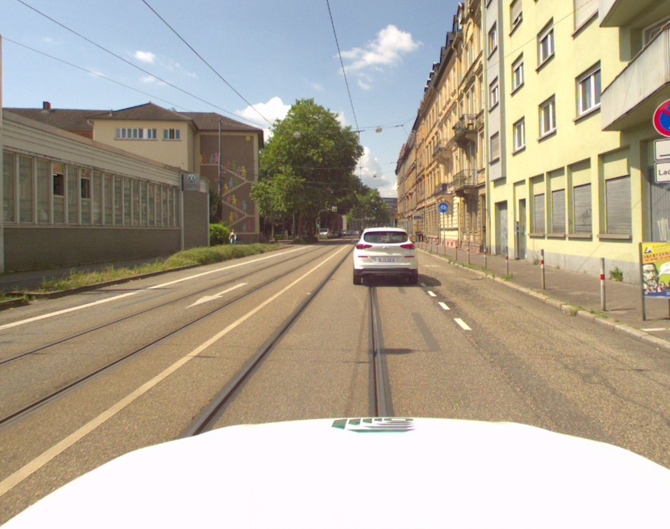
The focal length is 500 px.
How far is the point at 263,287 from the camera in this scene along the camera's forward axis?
13762 millimetres

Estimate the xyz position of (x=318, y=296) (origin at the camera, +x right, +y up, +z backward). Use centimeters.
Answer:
(-36, -71, -1189)

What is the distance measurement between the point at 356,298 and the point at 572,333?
16.7 feet

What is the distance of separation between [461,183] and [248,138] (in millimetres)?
37787

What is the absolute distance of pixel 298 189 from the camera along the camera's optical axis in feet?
182

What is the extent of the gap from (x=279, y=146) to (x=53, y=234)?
119ft

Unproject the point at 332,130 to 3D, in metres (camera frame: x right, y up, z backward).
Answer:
(-0.22, 15.58, -57.84)

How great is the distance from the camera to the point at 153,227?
31697 mm

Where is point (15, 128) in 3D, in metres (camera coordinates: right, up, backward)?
(-12.02, 5.13, -19.39)

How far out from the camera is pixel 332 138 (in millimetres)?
57558

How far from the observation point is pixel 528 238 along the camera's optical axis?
813 inches

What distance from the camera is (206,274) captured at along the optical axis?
61.1 ft

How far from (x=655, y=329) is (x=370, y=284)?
823 centimetres

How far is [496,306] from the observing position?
395 inches

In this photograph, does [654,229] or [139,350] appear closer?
[139,350]

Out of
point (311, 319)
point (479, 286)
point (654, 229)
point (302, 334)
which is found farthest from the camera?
point (479, 286)

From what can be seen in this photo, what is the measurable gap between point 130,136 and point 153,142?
2.33m

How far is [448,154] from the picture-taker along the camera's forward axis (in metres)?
38.3

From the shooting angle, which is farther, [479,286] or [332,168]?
[332,168]

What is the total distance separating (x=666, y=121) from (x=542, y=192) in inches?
484

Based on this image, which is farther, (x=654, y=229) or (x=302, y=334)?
(x=654, y=229)

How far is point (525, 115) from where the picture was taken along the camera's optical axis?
67.1 feet

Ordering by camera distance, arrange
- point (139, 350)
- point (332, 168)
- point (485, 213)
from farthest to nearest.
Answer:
point (332, 168), point (485, 213), point (139, 350)
